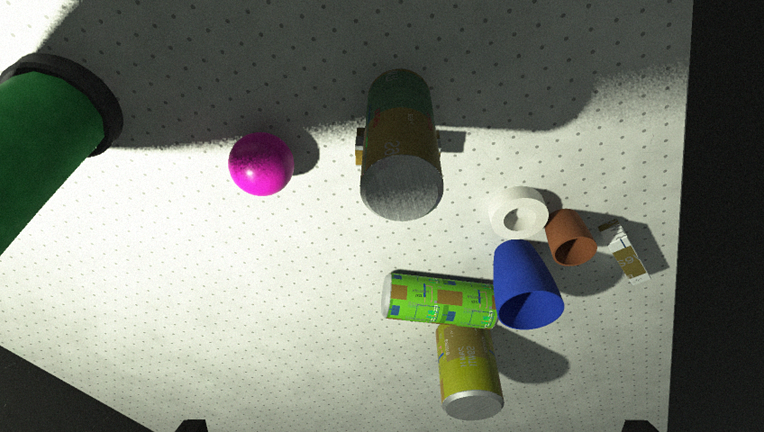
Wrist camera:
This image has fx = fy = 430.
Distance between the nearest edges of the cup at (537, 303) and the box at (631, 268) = 63 mm
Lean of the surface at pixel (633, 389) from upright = 90 deg
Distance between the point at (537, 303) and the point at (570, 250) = 68 mm
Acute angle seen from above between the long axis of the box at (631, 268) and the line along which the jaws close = 51 deg
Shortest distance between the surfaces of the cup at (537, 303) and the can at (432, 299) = 15 mm
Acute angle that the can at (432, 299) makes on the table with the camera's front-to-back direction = 82 deg
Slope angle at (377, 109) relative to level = 90 deg
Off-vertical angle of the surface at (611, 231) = 0 deg
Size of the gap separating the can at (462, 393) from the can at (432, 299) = 26 mm
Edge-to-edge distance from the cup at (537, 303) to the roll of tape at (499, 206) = 14 mm
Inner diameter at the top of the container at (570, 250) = 38 mm
